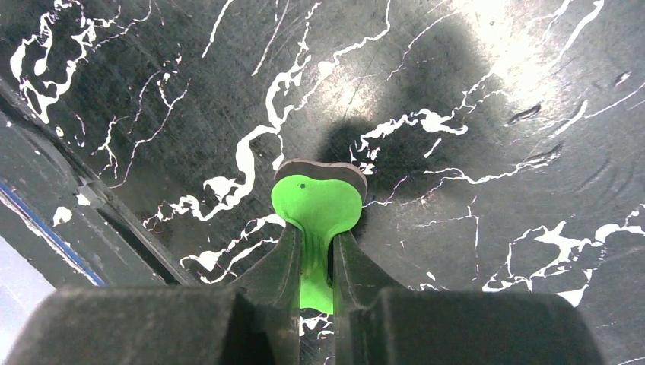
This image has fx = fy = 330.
Q1. Please give distance of the spot at pixel (0, 212) from the spot at pixel (270, 258). Answer in centimetres. Return JSON.
A1. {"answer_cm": 32.1}

Q2. What is the direct line distance between the spot at pixel (231, 313) and the spot at pixel (495, 272), in centimetres? Return JSON.
A2. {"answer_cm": 17.4}

Q3. How far into the scene is the spot at pixel (495, 272), counting from the camera, in centimetres? Return JSON.
A3. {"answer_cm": 17.2}

Q4. How far off is the spot at pixel (0, 212) from whoever took this picture, in centimetres? Return JSON.
A4. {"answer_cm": 28.2}

Q5. Judging from the image, how far is the spot at pixel (128, 220) from the spot at pixel (439, 285), in centimetres? Return JSON.
A5. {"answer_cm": 22.4}

Q6. closer to camera: the spot at pixel (270, 258) or the spot at pixel (204, 159)? Return JSON.
A6. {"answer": "spot at pixel (270, 258)"}

Q7. what depth is the spot at pixel (128, 220) at
Answer in centimetres. Return JSON.
A7. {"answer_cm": 24.7}

